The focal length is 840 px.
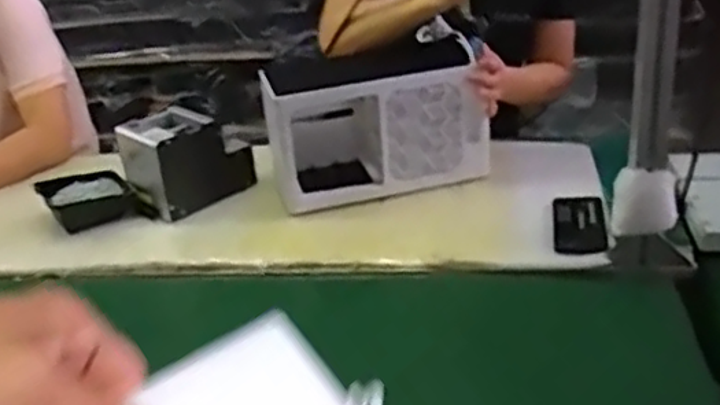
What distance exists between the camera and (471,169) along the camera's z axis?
4.658 feet

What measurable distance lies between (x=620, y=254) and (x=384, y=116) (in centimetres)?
43.0

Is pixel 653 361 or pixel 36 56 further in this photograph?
pixel 36 56

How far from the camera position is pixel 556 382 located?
41.29 inches

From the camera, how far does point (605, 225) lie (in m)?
1.23

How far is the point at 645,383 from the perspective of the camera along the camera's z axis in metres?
1.02

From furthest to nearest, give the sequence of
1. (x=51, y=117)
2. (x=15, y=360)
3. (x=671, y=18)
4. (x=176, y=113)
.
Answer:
(x=51, y=117) > (x=176, y=113) > (x=671, y=18) > (x=15, y=360)

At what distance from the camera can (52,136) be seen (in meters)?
1.69

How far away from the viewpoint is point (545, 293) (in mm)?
1092

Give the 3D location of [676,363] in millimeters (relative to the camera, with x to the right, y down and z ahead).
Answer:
(394, 200, 1038)

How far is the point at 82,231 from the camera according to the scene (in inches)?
56.20

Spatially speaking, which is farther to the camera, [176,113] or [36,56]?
[36,56]

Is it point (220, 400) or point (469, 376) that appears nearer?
point (220, 400)

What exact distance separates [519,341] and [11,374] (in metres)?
0.84

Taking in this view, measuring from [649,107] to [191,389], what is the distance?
0.85 meters

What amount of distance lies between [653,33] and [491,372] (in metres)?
0.47

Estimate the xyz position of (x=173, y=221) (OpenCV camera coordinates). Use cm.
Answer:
(-31.9, 3.3, 143.3)

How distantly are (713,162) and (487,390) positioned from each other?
553mm

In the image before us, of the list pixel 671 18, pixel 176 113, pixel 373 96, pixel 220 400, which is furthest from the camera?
pixel 176 113

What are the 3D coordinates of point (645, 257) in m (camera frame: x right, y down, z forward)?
(0.403, 0.078, 1.180)

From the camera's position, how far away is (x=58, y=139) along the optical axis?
5.578ft

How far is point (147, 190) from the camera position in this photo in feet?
4.70

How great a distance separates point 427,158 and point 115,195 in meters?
0.54
